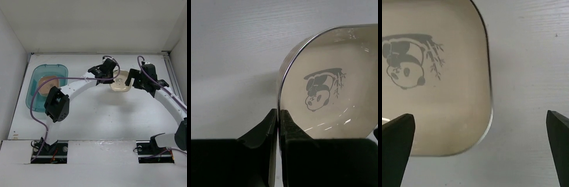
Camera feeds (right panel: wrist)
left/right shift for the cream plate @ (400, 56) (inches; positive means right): -2.7
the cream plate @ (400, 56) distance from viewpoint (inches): 7.7
